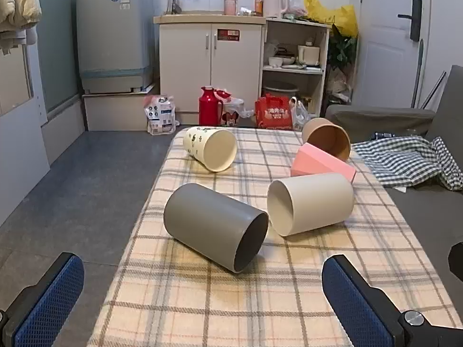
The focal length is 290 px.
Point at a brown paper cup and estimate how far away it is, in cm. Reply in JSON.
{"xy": [326, 137], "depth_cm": 52.8}
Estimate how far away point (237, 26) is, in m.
1.79
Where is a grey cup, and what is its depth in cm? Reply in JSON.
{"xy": [215, 225], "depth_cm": 29.0}
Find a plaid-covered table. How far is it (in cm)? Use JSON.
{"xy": [237, 346], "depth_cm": 22.7}
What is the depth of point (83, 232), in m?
1.12
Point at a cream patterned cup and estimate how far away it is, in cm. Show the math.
Location: (210, 147)
Endpoints: (209, 171), (210, 127)
Apparent size = sqrt((210 - 209)**2 + (171 - 127)**2) = 44 px
Real size ~ 7.4 cm
Distance from the camera = focal length * real size / apparent size = 290 * 7.4 / 44 = 48.8 cm
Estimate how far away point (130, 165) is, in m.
1.62
